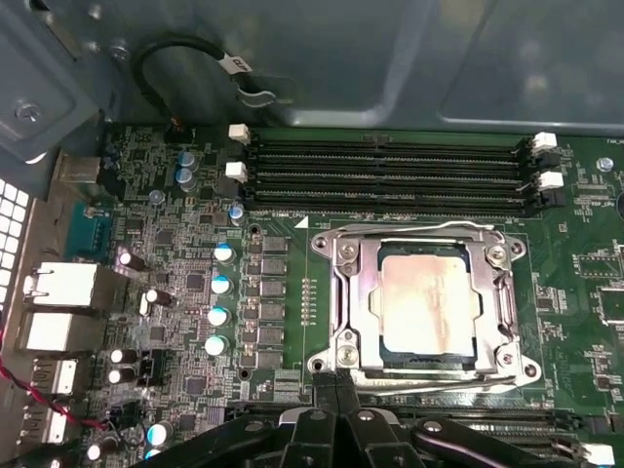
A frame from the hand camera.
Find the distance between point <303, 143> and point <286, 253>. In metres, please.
About 0.057 m
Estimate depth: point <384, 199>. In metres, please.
About 0.187 m
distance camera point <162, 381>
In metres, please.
About 0.168 m
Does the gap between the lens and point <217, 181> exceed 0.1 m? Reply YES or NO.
YES
